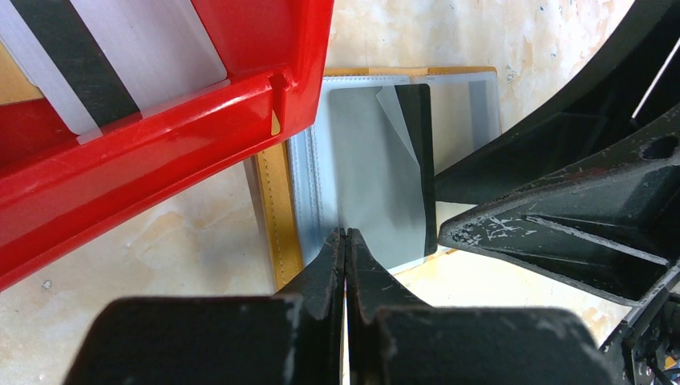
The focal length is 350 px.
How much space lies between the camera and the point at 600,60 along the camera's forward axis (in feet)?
0.476

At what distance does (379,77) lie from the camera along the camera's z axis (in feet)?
0.517

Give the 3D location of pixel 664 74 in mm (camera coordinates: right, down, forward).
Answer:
(125, -47, 135)

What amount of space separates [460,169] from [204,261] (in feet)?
0.403

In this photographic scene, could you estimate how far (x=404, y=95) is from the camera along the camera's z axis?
6.46 inches

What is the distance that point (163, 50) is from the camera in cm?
10.9

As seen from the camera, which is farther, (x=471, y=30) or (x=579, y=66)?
(x=579, y=66)

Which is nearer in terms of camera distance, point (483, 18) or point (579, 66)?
point (483, 18)

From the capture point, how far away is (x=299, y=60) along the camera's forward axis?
91mm

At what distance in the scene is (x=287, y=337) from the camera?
32mm

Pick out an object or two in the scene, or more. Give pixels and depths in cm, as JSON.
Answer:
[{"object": "red bin", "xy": [160, 152], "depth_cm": 8.9}, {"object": "grey card", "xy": [377, 176], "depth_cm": 15.9}]

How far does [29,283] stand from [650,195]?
208mm

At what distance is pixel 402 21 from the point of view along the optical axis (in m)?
0.176

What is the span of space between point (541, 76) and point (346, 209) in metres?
0.192

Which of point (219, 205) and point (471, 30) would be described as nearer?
point (219, 205)

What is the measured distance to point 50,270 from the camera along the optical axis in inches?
4.22

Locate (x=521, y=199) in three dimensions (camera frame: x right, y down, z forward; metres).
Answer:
(0.066, 0.003, 0.130)

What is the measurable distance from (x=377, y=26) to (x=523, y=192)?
0.103 meters
